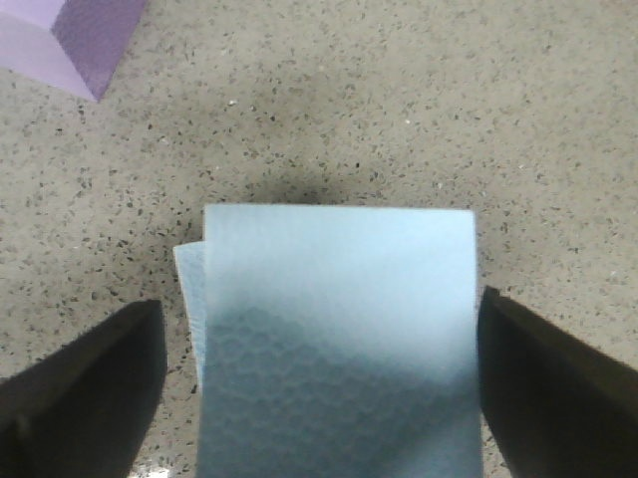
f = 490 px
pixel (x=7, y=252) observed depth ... 20 cm
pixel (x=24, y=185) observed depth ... 21 cm
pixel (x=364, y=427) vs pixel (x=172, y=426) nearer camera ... pixel (x=364, y=427)
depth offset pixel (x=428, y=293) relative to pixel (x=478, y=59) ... -16 cm
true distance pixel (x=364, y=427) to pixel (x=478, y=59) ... 22 cm
